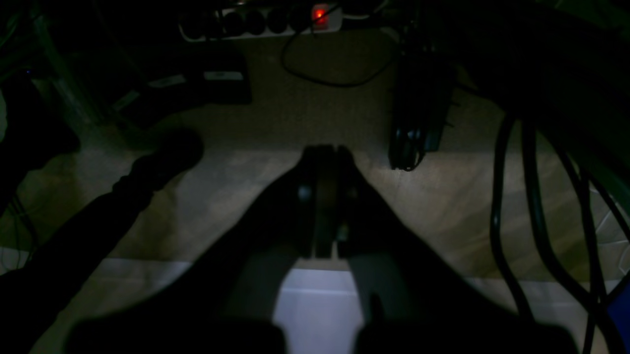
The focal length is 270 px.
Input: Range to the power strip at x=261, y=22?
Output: 40.1 cm
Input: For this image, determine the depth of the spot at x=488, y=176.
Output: 65.3 cm
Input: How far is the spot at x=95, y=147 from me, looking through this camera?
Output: 68.5 cm
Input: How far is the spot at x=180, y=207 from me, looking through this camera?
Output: 79.6 cm
